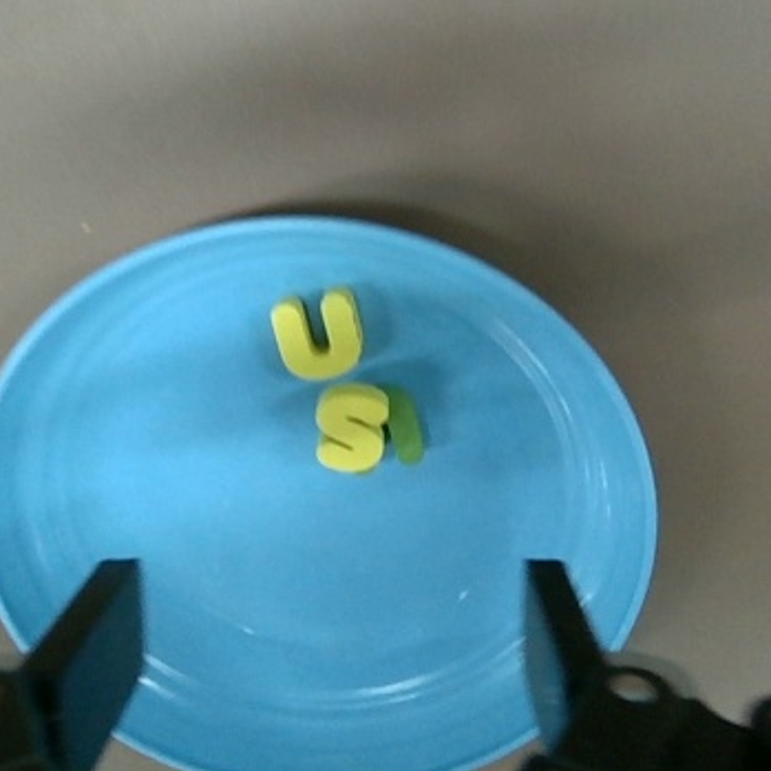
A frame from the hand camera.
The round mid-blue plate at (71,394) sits 5 inches from the gripper's fingertips.
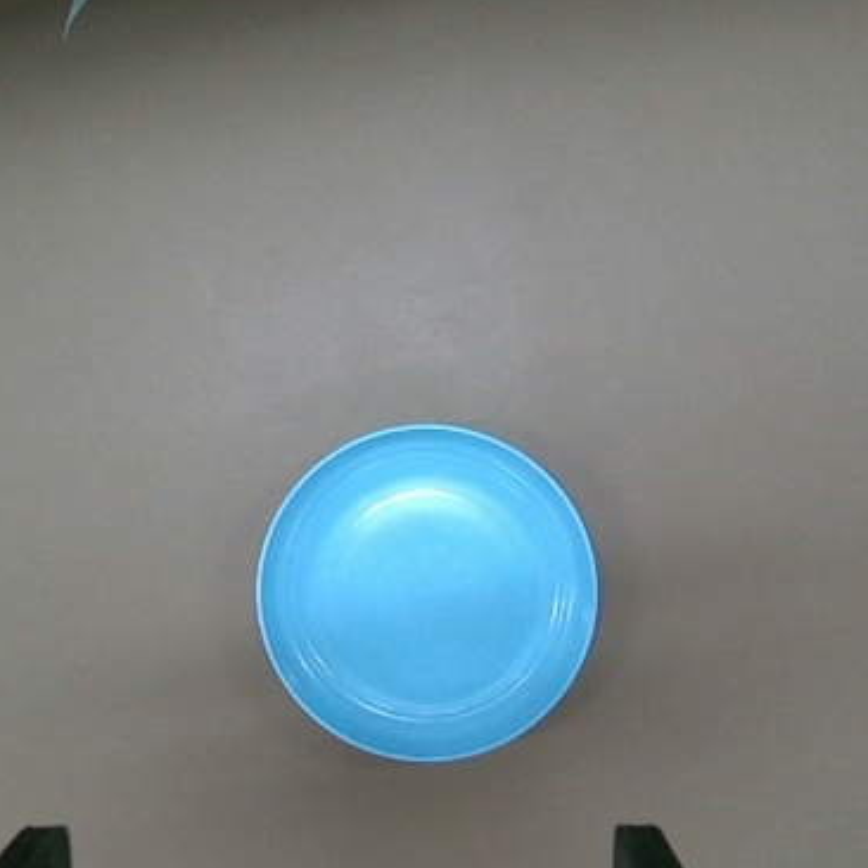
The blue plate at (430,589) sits 15 inches from the gripper's fingertips.
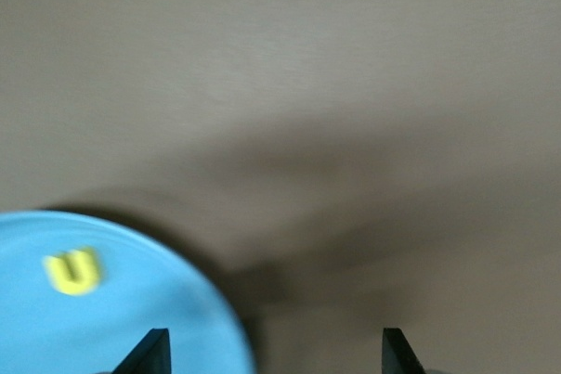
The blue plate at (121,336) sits 4 inches from the gripper's fingertips.
